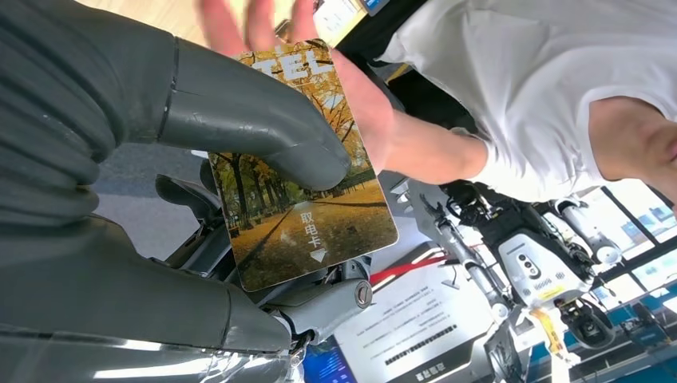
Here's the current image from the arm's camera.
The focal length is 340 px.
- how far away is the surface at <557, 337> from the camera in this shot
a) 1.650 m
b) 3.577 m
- a)
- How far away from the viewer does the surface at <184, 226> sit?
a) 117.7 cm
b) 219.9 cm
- b)
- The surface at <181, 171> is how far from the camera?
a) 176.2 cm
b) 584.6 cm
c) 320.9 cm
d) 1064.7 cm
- a)
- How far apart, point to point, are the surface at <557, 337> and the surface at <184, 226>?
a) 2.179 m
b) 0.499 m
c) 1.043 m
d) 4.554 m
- a)
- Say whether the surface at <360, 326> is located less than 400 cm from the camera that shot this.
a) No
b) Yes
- a)
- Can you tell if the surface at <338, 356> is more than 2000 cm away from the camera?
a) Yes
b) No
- b)
